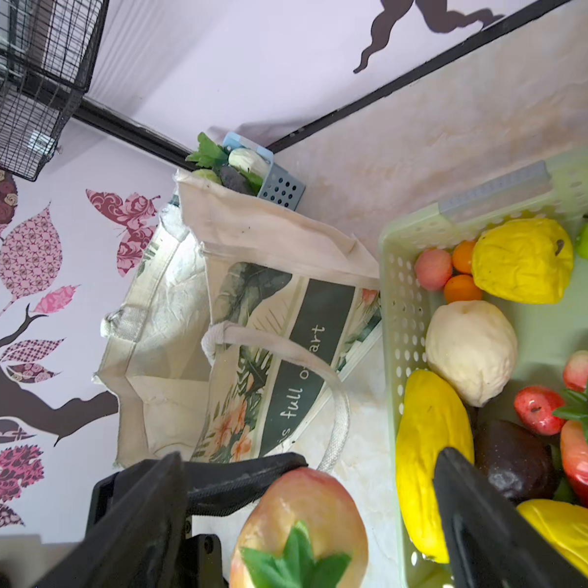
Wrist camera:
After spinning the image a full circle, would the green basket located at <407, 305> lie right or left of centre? right
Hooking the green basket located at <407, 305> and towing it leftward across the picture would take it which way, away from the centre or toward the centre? toward the centre
